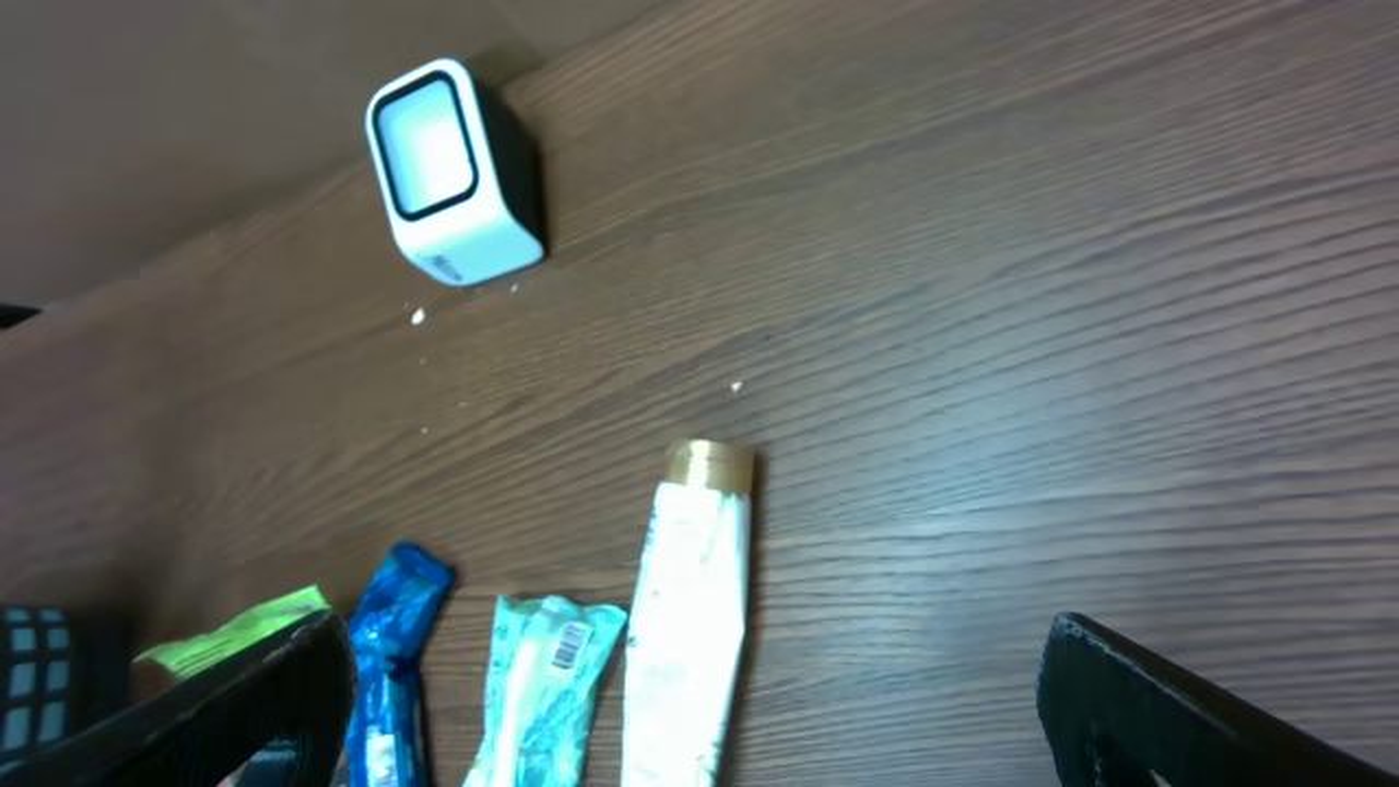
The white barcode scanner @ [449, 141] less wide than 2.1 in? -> No.
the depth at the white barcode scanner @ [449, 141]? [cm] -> 45.1 cm.
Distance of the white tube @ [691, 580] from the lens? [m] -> 0.361 m.
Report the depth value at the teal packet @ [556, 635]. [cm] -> 39.9 cm.
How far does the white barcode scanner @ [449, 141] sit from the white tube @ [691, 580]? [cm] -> 31.2 cm.
